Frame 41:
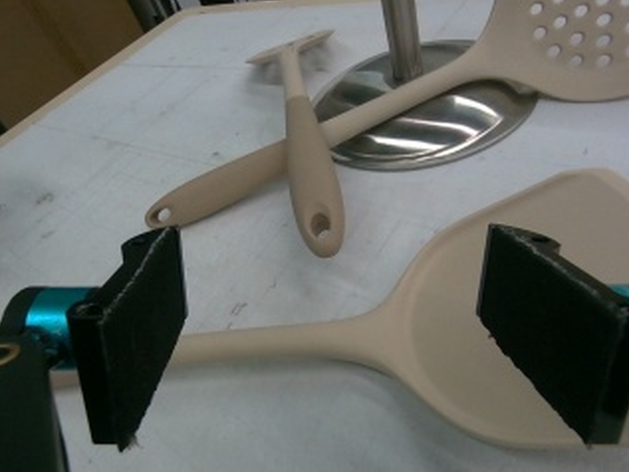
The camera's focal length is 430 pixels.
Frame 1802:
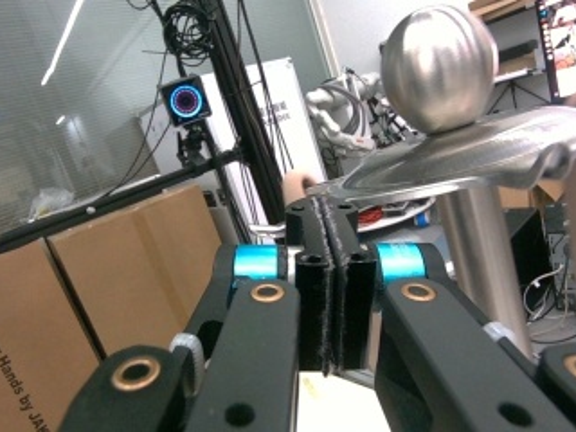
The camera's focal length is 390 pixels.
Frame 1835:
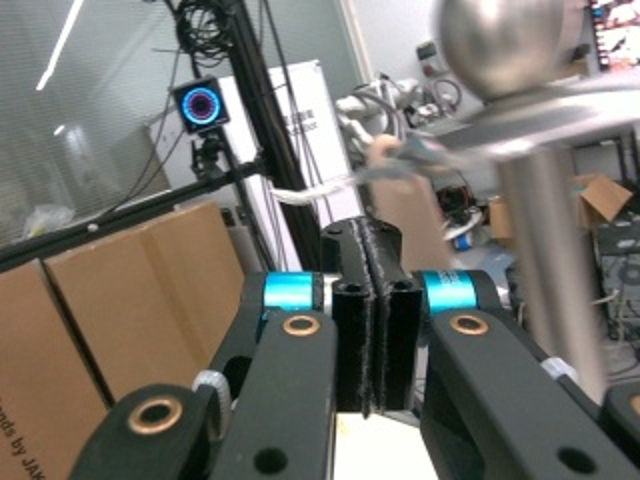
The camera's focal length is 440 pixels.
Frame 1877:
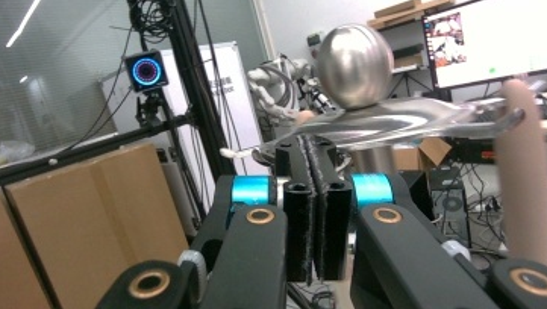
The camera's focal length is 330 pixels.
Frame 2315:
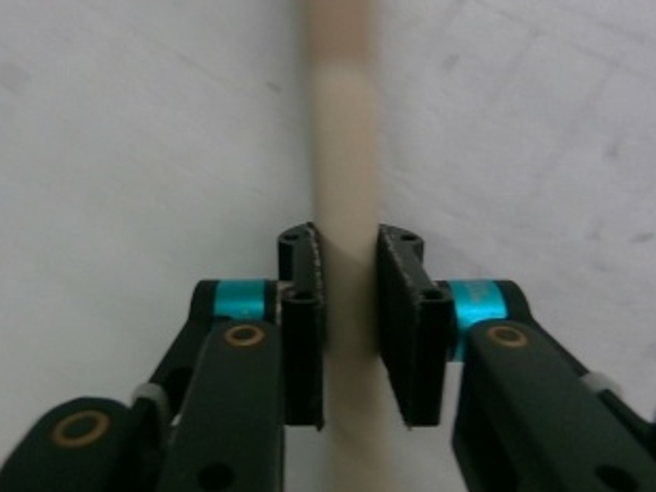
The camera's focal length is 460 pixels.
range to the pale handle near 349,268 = 93 millimeters
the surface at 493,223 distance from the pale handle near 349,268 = 40 millimeters
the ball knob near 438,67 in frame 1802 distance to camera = 108 millimeters
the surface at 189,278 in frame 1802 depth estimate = 1996 millimeters
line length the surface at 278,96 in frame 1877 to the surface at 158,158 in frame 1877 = 1262 millimeters
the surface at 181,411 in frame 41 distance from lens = 178 millimeters
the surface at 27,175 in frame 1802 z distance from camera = 2304 millimeters
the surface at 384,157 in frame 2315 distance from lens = 112 millimeters
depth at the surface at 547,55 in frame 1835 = 105 millimeters
